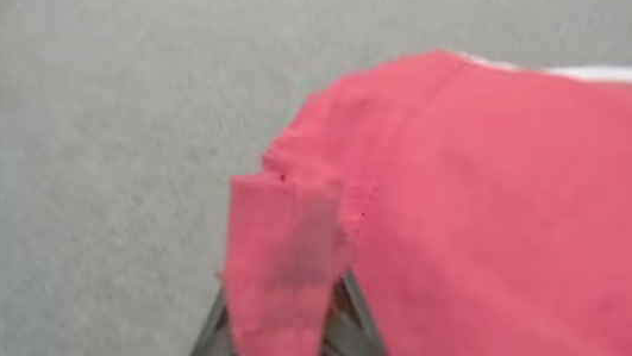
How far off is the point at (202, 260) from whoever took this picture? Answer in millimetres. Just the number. 190
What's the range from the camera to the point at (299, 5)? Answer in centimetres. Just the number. 29.7
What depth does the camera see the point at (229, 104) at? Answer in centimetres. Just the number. 24.1
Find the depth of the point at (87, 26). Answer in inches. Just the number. 11.5
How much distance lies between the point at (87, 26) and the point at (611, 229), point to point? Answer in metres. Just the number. 0.251
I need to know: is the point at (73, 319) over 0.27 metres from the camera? no
